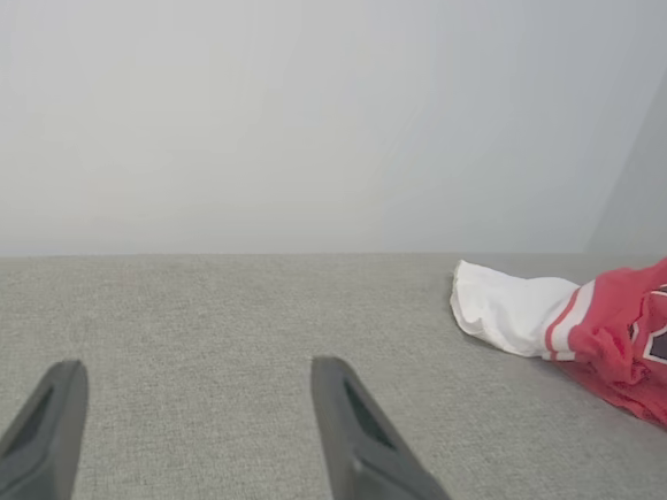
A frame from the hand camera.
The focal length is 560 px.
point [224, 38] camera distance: 568 millimeters
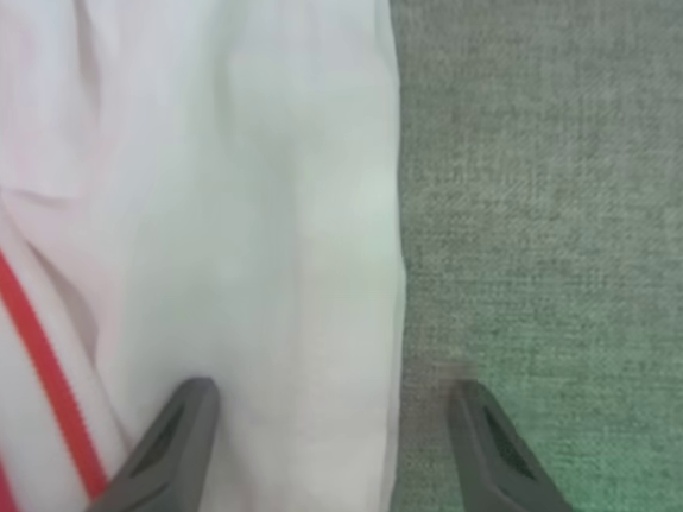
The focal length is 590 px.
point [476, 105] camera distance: 104 millimeters
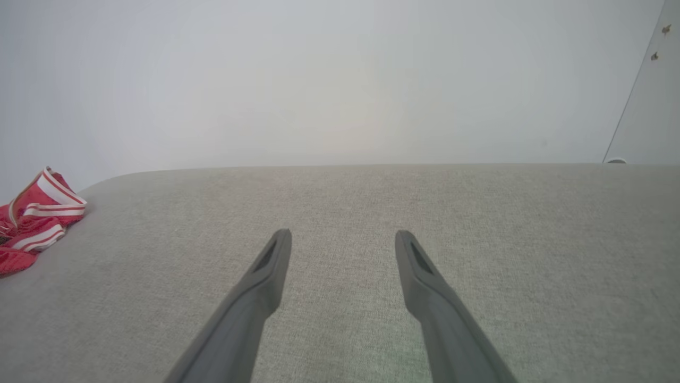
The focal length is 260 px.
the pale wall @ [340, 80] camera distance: 473 millimeters
